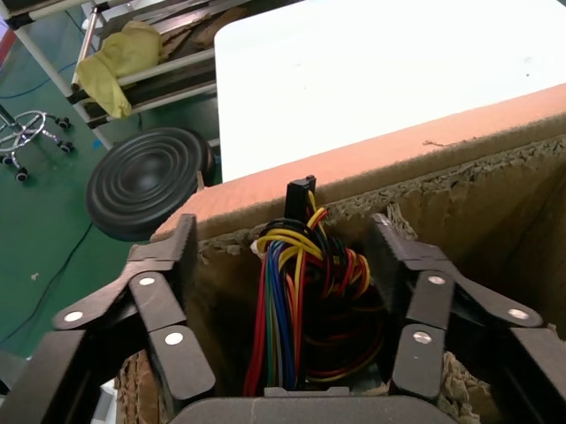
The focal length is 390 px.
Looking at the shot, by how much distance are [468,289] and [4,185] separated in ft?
7.638

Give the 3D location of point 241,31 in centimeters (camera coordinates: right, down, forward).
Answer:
(-8.8, -38.2, 81.3)

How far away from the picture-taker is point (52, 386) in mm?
72

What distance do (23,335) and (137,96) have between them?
97.4 centimetres

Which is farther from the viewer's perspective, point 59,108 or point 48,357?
point 59,108

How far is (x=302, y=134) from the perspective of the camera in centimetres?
59.2

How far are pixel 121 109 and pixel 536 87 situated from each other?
1161 millimetres

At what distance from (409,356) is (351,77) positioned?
62.4cm

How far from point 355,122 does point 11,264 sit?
5.425ft

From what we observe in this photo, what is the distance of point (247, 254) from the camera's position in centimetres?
19.0

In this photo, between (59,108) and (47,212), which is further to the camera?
(59,108)

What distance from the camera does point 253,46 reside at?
766mm

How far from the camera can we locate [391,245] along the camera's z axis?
0.135 m

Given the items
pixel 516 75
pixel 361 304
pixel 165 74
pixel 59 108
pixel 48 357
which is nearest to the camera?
pixel 48 357

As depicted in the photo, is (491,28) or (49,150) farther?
(49,150)

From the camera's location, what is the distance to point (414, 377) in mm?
78

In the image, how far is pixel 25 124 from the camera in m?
2.111

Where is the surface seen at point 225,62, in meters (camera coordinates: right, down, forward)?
(-0.115, -0.295, 0.756)

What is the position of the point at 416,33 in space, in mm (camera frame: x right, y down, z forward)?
(229, -308, 679)

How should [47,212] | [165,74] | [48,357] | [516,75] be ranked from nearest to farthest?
[48,357], [516,75], [165,74], [47,212]

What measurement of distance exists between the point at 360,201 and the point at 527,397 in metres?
0.106

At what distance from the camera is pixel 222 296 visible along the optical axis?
0.201 meters

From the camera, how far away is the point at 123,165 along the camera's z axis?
3.078 feet
